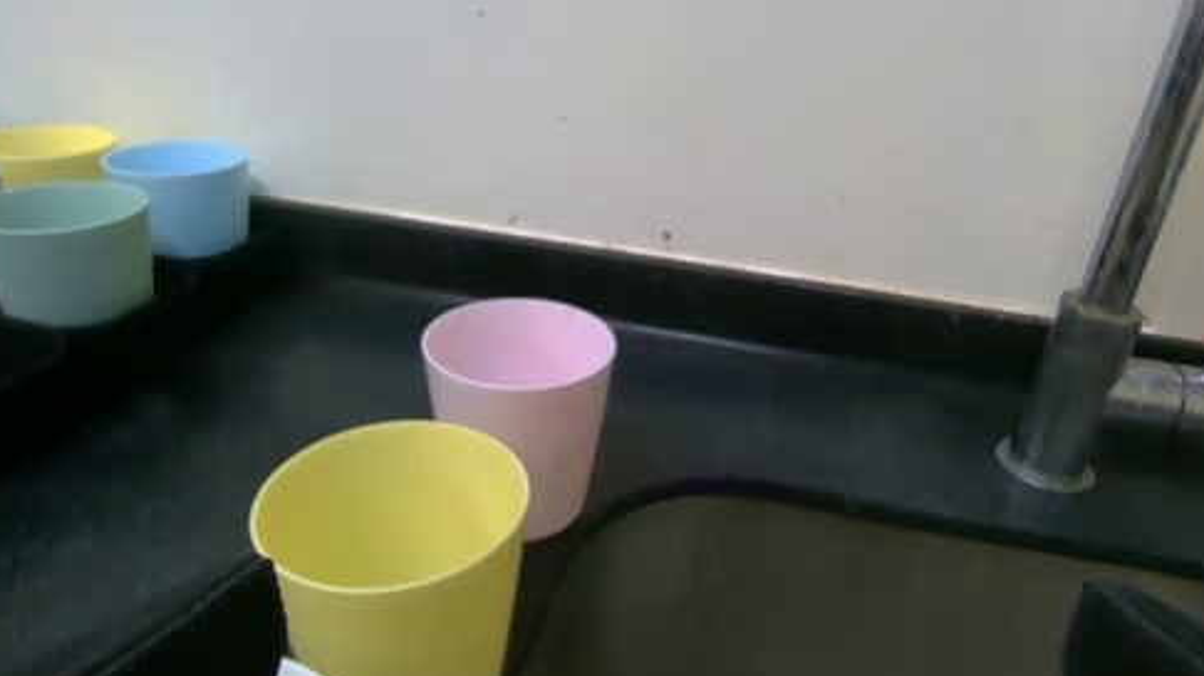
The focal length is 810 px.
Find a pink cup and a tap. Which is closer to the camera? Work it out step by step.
Pink cup: pixel (519, 409), depth ≈ 29.8 cm
Tap: pixel (1133, 229), depth ≈ 36.0 cm
Depths: 29.8 < 36.0
Closer: pink cup
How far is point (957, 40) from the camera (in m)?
0.443
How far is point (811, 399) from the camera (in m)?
0.462
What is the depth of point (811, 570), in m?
0.353
